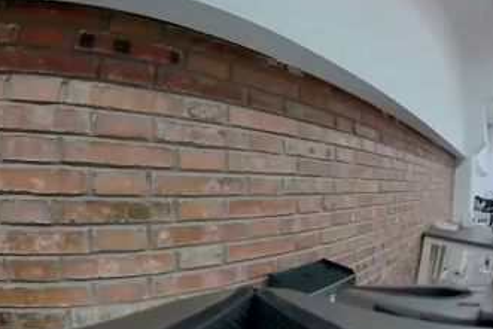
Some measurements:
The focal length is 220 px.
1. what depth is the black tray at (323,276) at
24.5 inches
